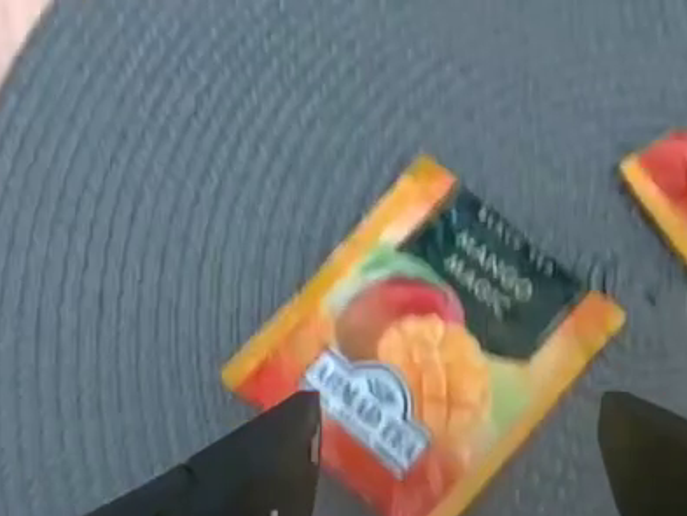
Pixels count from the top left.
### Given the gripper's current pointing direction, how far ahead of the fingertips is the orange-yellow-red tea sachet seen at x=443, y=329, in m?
0.034 m

